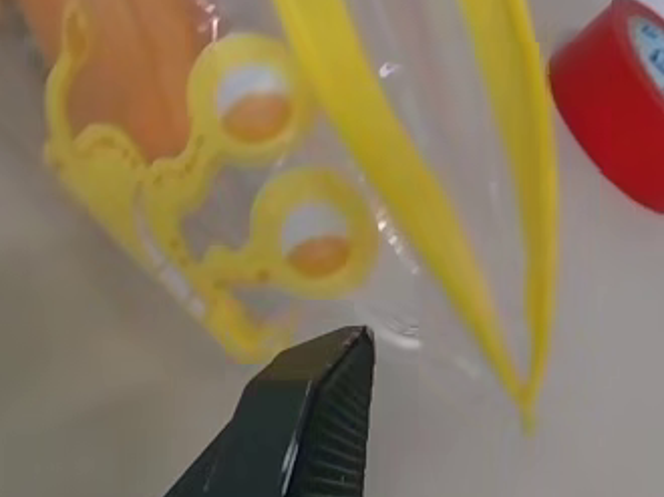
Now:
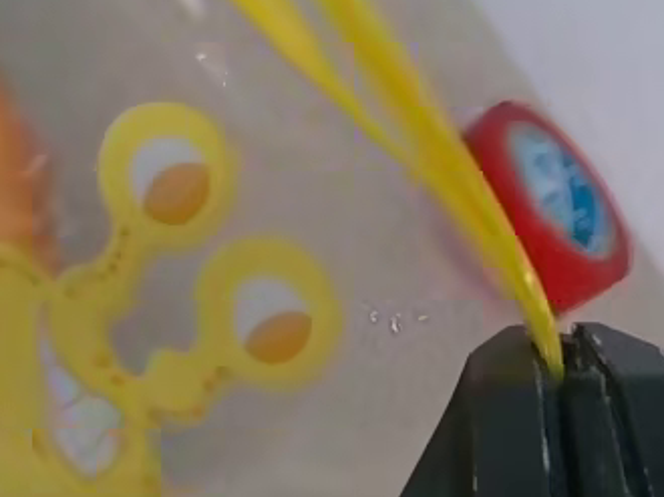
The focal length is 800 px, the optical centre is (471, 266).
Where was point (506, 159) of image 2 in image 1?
[626, 52]
